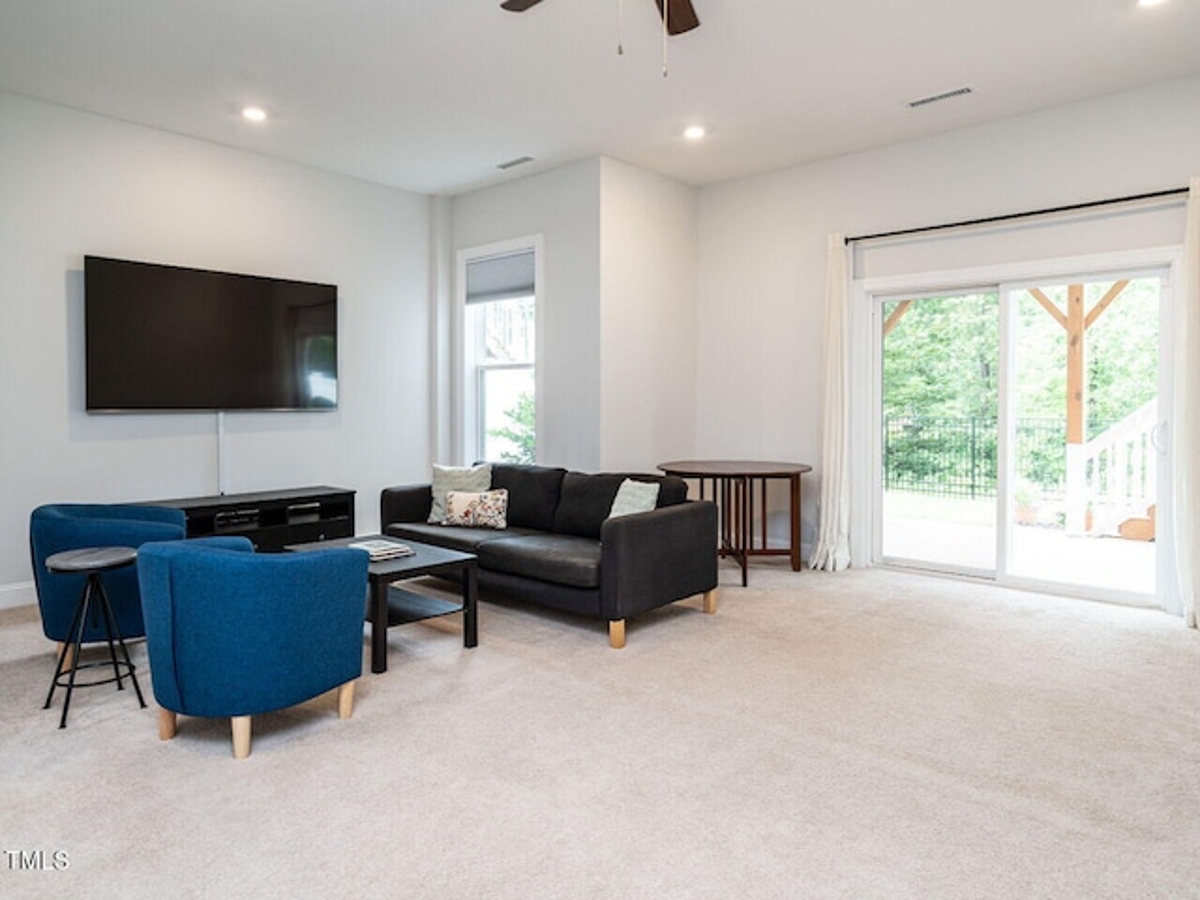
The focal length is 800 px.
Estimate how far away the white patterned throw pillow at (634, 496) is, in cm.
460.2
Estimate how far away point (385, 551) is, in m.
4.059
